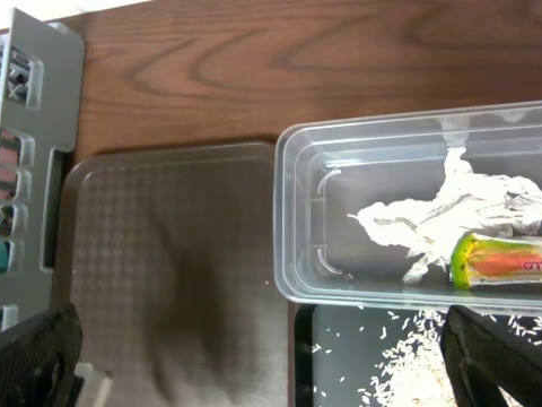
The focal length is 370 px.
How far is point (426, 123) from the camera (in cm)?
29.1
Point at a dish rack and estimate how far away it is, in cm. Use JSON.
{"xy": [12, 72], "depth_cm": 41.2}
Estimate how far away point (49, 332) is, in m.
0.08
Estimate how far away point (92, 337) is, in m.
0.43
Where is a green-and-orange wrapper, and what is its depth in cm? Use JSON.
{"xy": [491, 260], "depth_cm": 28.7}
